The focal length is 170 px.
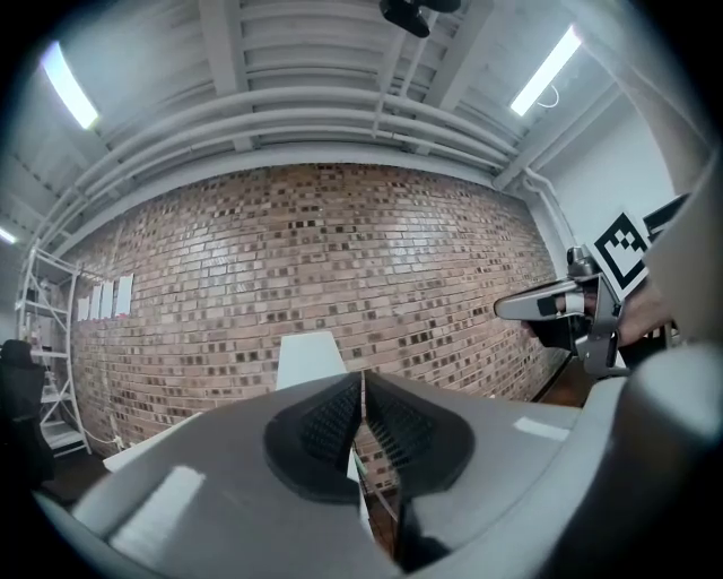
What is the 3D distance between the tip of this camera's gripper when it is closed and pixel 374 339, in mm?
812

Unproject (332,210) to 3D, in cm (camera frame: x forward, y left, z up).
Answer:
(104.4, 17.8, 51.3)

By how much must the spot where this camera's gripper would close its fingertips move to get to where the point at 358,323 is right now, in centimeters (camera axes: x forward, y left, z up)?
(78.5, 1.5, -13.2)

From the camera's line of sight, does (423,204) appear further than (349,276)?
Yes

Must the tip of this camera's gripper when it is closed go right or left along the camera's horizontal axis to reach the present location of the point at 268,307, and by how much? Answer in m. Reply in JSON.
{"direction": "left", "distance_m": 0.487}

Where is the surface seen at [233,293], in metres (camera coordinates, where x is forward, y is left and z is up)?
(0.800, 0.688, -0.022)

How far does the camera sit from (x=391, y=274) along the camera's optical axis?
1.01 metres

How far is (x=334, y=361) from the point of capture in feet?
1.44

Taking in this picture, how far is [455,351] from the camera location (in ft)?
3.16

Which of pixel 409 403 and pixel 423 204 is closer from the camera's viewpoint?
pixel 409 403

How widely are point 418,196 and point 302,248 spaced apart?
1.01m

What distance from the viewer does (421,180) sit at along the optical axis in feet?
4.32

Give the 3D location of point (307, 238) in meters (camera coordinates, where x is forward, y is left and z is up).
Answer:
(0.962, 0.309, 0.305)

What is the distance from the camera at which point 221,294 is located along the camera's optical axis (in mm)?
784

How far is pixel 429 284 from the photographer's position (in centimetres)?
104.3

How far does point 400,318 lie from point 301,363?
0.67m

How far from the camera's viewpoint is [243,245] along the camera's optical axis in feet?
2.87

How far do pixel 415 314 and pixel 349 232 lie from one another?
25.27 inches

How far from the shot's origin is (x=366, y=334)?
88.8 cm

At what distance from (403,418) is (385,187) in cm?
143.1

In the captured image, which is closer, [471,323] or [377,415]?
[377,415]

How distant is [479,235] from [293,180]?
1583 mm

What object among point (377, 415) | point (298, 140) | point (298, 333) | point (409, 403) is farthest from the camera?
point (298, 140)

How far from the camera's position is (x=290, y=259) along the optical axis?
0.91 m

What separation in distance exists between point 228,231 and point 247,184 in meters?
0.41

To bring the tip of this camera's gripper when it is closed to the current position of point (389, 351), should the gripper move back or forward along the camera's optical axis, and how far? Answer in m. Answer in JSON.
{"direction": "forward", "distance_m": 0.778}

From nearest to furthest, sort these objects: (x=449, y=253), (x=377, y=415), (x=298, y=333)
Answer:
1. (x=377, y=415)
2. (x=298, y=333)
3. (x=449, y=253)
